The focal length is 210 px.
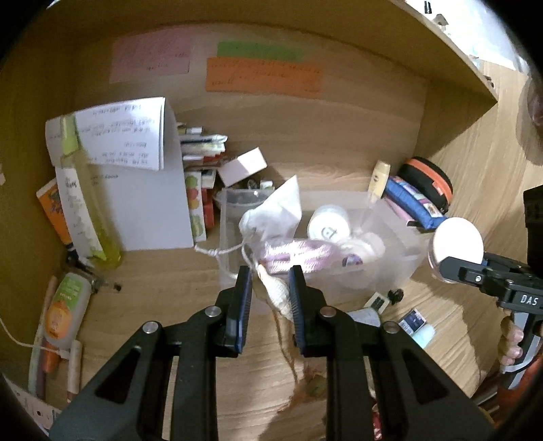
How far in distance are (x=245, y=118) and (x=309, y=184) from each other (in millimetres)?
196

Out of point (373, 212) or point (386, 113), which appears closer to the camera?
point (373, 212)

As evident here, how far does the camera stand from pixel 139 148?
6.44 inches

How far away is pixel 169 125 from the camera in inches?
7.20

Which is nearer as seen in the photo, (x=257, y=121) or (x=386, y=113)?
(x=257, y=121)

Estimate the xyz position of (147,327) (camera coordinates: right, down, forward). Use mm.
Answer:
(-49, 43, 64)

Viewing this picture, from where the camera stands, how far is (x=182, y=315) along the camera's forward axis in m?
0.203

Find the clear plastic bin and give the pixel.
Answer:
[400, 270]

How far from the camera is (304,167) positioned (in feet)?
1.369

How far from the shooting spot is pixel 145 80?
23.9 cm

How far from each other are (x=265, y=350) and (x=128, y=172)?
0.854 ft

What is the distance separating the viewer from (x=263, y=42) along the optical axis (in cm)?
25.5

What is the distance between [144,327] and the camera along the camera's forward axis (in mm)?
63

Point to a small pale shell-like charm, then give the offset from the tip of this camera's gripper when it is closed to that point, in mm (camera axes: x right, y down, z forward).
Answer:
[277, 293], offset (4, 8, -15)

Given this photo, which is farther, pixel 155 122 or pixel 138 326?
pixel 138 326

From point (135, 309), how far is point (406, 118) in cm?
65.0

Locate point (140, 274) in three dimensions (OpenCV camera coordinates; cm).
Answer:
(-17.9, 7.5, 23.9)

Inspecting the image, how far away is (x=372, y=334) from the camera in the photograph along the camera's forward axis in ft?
0.215

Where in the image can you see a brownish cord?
(292, 369)

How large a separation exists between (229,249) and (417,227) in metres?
0.419
